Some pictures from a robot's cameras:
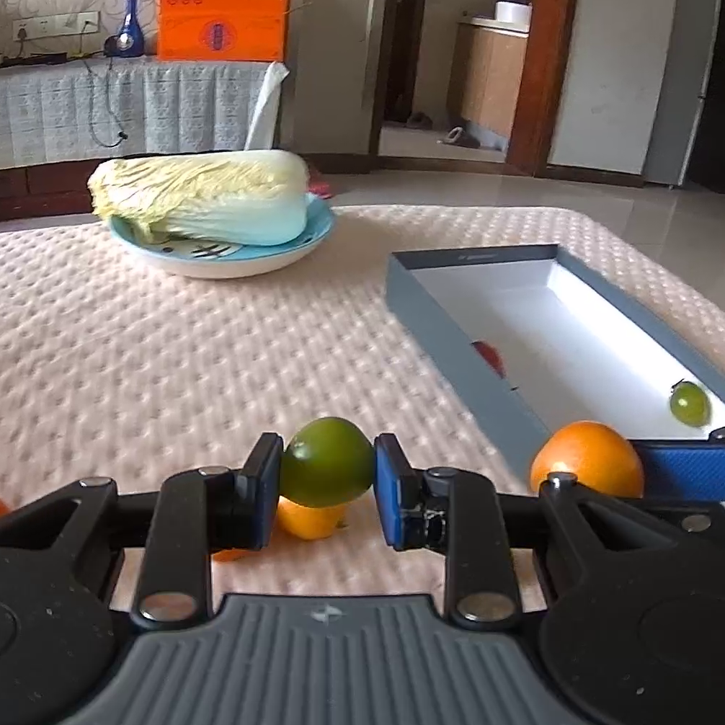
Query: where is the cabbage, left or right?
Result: left
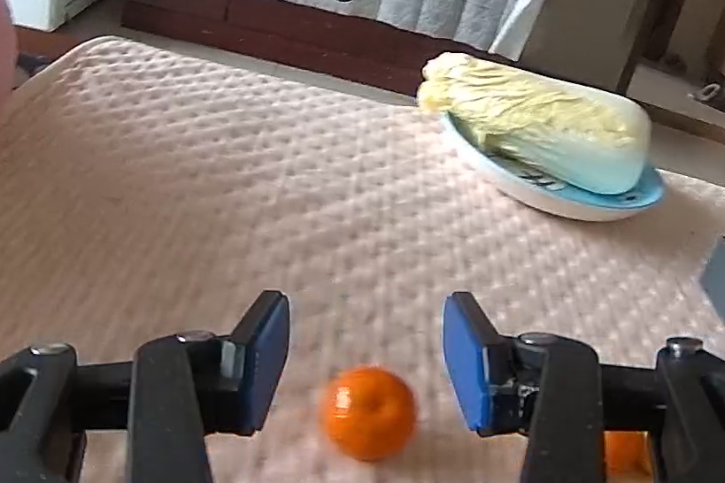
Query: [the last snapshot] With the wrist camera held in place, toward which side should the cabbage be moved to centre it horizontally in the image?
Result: left
